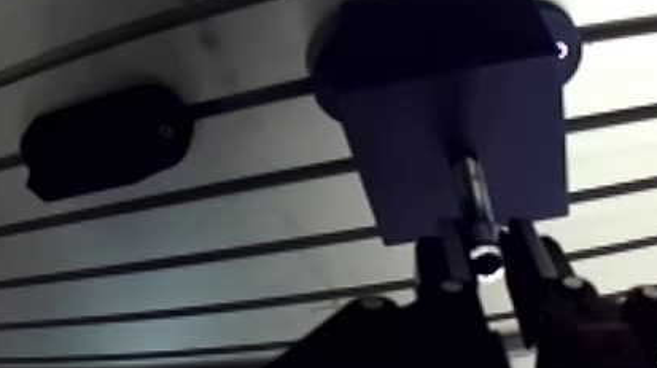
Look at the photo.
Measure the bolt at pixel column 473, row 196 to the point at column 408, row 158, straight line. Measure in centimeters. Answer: 3
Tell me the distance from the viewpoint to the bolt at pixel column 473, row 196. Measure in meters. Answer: 0.19
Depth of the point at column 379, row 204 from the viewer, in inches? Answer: 9
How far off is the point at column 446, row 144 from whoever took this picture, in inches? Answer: 8
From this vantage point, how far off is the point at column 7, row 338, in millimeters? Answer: 464
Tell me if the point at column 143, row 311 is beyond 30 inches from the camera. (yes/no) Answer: no
